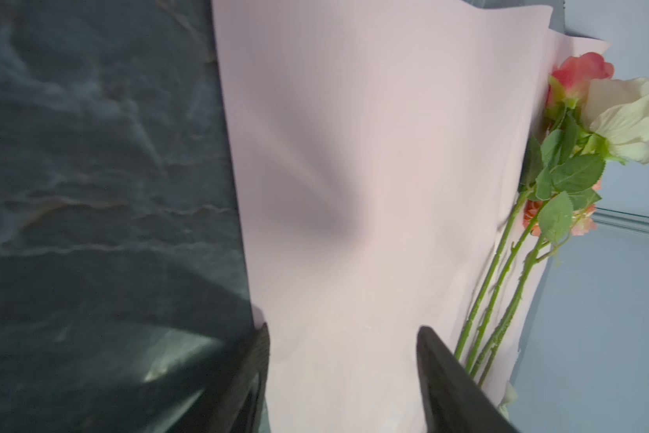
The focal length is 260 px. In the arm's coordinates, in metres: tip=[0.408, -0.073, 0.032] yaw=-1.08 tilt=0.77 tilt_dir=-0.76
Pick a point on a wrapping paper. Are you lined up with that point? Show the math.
Wrapping paper: at (384, 85)
Where the gripper would land if it went straight down: (299, 317)
Gap right in the picture ≈ 0.041 m
Gap up in the picture ≈ 0.086 m
Picture right, in the arm's axes = (cos(yaw), sin(yaw)) = (cos(-1.08), sin(-1.08)) = (0.471, -0.882)
Picture up, in the arm's axes = (-sin(yaw), cos(yaw)) = (0.882, 0.471)
Move = gap right * picture right + gap up * picture up = 0.041 * (0.471, -0.882) + 0.086 * (0.882, 0.471) = (0.095, 0.004) m
Target = tip + move = (0.408, -0.073) + (0.095, 0.004) = (0.503, -0.069) m
Distance to move = sqrt(0.095^2 + 0.004^2) = 0.095 m
Lined up (within 0.02 m)? 0.095 >= 0.02, so no
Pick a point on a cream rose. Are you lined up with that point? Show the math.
Cream rose: at (624, 108)
Where the gripper would land if it went straight down: (299, 317)
Gap right in the picture ≈ 0.315 m
Gap up in the picture ≈ 0.085 m
Picture right, in the arm's axes = (cos(yaw), sin(yaw)) = (cos(-1.08), sin(-1.08)) = (0.471, -0.882)
Picture up, in the arm's axes = (-sin(yaw), cos(yaw)) = (0.882, 0.471)
Move = gap right * picture right + gap up * picture up = 0.315 * (0.471, -0.882) + 0.085 * (0.882, 0.471) = (0.223, -0.238) m
Target = tip + move = (0.408, -0.073) + (0.223, -0.238) = (0.631, -0.311) m
Distance to move = sqrt(0.223^2 + (-0.238)^2) = 0.326 m
Lined up (within 0.02 m)? 0.326 >= 0.02, so no
